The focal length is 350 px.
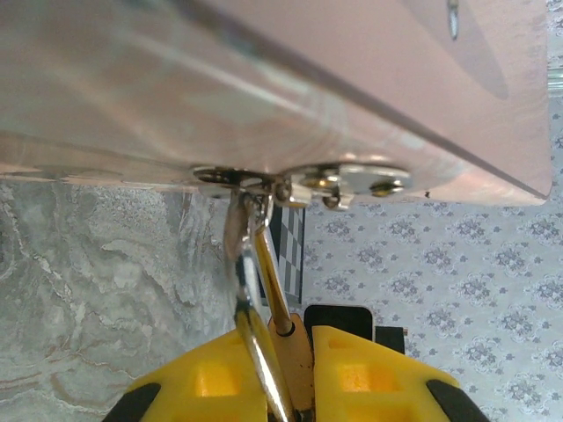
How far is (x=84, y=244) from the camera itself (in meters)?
0.17

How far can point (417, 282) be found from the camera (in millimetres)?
657

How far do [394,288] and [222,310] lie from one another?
16.78 inches

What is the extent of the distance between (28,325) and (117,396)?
77 millimetres

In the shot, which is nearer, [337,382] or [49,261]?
[337,382]

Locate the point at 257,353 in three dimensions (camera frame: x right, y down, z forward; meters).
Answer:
(-0.005, 0.025, 0.061)

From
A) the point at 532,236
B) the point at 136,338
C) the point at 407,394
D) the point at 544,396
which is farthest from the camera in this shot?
the point at 532,236

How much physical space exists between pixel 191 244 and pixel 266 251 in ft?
0.72

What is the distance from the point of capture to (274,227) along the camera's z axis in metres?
0.41

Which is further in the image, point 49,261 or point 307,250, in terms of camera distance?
point 307,250

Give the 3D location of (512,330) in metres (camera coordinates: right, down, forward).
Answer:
(0.395, 0.207, 0.595)

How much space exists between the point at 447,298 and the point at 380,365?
650mm

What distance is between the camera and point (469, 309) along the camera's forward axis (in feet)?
2.04

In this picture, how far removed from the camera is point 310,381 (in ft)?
0.22

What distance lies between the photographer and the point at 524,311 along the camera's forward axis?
1.964 feet

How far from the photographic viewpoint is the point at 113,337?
0.18 meters

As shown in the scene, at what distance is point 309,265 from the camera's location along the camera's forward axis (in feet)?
2.31

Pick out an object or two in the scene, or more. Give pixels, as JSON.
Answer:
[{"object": "hasp", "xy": [343, 180]}]
